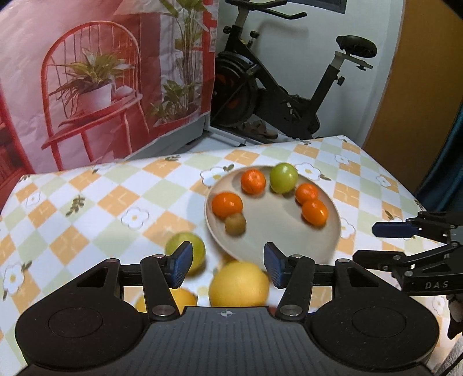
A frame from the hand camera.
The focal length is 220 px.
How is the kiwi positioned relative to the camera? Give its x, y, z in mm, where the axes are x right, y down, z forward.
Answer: (10, 36, 281)
